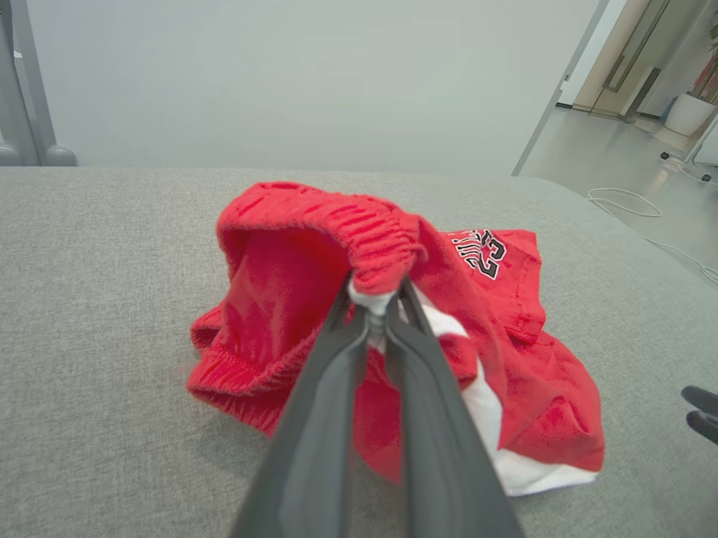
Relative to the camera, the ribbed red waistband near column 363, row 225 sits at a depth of 9.2 centimetres.
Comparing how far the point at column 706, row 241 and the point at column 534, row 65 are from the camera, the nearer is the point at column 534, row 65.
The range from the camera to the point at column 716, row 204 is 206.5 centimetres.
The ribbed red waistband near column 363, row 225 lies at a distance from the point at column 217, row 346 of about 9.5 centimetres.
